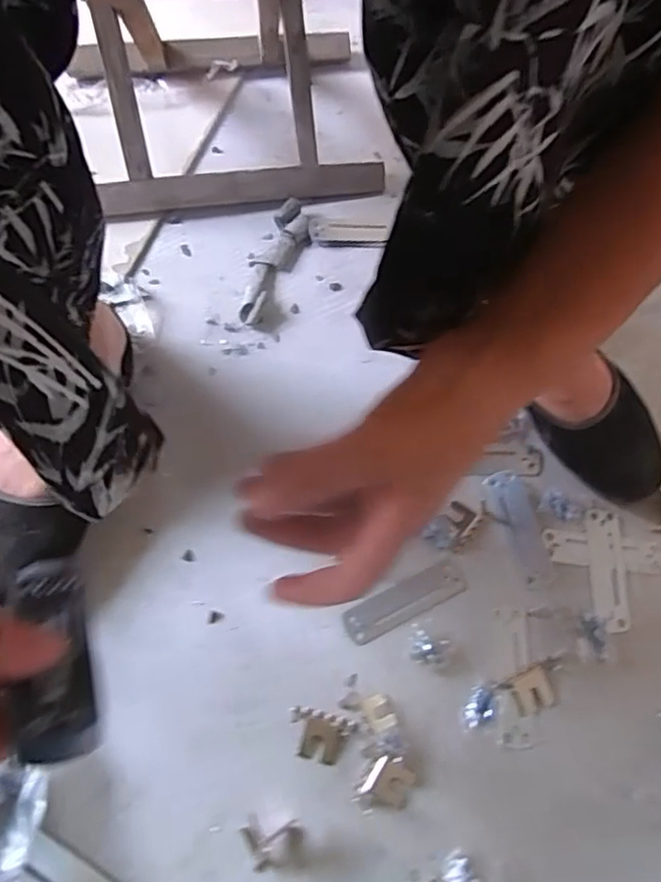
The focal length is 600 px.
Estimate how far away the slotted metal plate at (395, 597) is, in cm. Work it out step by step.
Endpoints: (344, 632), (459, 571)
True size ≈ 9.8 cm
Apparent size = √((459 - 344)² + (632 - 571)²) = 130 px
Distance from the camera = focal length · true size / apparent size = 600 · 9.8 / 130 = 45.2 cm
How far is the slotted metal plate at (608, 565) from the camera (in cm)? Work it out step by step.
Endpoints: (601, 509), (613, 634)
True size ≈ 9.8 cm
Apparent size = √((613 - 601)² + (634 - 509)²) = 126 px
Distance from the camera = focal length · true size / apparent size = 600 · 9.8 / 126 = 46.7 cm
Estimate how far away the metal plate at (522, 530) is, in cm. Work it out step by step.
Endpoints: (495, 473), (548, 585)
True size ≈ 9.9 cm
Apparent size = √((548 - 495)² + (585 - 473)²) = 124 px
Distance from the camera = focal length · true size / apparent size = 600 · 9.9 / 124 = 47.9 cm
